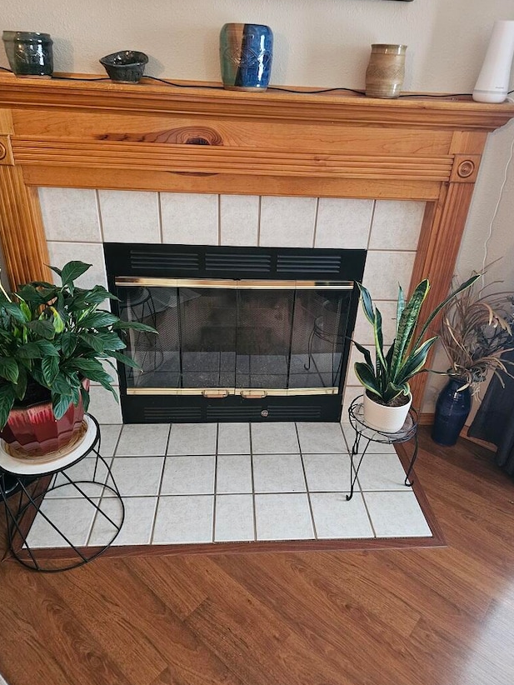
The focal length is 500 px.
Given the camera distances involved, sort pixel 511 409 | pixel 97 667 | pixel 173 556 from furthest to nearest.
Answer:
pixel 511 409 > pixel 173 556 > pixel 97 667

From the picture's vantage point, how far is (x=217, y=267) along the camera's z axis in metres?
1.92

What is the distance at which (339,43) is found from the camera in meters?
1.62

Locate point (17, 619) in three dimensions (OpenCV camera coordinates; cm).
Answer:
(-71, 82, 147)

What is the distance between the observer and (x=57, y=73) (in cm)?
161

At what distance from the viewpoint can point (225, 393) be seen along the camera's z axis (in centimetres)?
219

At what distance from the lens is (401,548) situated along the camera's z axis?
172 centimetres

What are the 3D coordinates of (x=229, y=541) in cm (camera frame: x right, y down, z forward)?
(-9, 69, 171)

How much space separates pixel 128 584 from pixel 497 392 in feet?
5.18

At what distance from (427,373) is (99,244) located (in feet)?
4.78

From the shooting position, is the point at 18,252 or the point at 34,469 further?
the point at 18,252

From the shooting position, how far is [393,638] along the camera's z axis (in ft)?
4.78

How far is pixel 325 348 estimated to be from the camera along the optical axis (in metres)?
2.16

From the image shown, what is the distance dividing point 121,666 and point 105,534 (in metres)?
0.44

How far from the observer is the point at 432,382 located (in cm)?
221

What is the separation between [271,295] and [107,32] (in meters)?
1.05

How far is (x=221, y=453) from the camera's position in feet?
6.80

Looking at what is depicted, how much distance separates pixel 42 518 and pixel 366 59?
193 cm

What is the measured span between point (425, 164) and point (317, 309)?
2.22ft

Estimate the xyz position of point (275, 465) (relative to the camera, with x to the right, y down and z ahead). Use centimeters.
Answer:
(7, 50, 202)

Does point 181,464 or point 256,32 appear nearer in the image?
point 256,32

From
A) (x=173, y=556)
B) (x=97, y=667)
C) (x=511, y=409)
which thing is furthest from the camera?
(x=511, y=409)

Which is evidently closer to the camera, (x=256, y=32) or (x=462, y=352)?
(x=256, y=32)
